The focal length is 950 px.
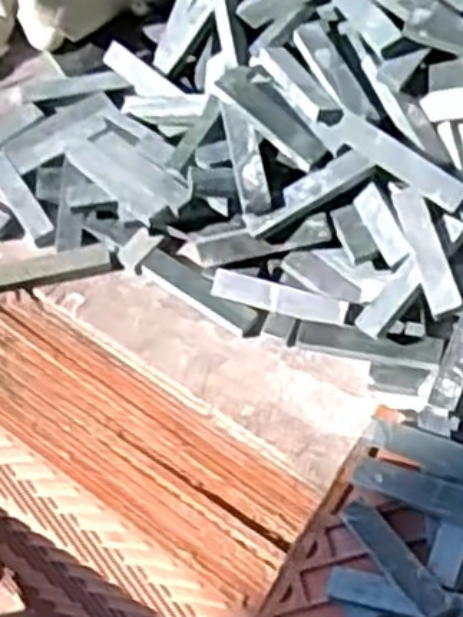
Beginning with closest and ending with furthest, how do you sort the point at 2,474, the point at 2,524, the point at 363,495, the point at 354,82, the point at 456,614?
the point at 456,614
the point at 363,495
the point at 354,82
the point at 2,474
the point at 2,524

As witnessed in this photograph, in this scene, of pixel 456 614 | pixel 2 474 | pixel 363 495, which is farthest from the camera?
pixel 2 474

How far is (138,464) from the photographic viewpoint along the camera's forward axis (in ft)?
1.95

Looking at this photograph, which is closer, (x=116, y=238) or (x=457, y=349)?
(x=457, y=349)

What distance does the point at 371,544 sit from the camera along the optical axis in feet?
1.21

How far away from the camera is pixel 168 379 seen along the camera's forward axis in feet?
1.41

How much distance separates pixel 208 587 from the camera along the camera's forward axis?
565mm

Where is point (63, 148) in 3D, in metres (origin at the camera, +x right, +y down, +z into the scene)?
(-0.083, -0.079, 0.477)

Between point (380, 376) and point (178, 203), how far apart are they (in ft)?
0.40

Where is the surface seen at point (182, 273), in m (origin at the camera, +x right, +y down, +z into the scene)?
(-0.023, -0.016, 0.451)

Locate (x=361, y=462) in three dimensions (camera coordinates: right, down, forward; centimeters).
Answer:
(5.4, 6.4, 39.2)

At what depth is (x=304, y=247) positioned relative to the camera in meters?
0.43

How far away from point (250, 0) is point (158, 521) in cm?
30.4

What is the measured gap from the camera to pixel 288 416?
41.4 cm

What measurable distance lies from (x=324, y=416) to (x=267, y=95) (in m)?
0.15

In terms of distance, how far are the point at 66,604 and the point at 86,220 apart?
0.43 meters

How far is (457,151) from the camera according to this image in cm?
41.5

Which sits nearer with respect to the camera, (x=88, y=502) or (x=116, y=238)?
(x=116, y=238)

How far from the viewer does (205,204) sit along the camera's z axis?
446 millimetres

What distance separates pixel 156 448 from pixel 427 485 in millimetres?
258

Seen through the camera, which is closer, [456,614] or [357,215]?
[456,614]

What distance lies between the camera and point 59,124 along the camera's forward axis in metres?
0.49

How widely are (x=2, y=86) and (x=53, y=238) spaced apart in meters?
0.10
